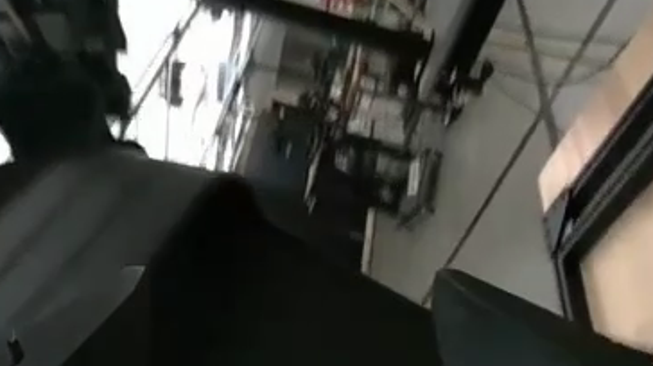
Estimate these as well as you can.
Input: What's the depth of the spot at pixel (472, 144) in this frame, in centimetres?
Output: About 392.0 centimetres.
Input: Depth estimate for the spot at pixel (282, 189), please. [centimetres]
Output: About 475.0 centimetres.
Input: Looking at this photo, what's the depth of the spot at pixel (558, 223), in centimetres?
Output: About 68.5 centimetres.
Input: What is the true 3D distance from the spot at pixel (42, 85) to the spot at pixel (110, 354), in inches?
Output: About 8.3 inches.
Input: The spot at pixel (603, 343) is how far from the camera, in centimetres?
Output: About 7.9 centimetres.
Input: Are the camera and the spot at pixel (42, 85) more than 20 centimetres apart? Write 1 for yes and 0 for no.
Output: 1
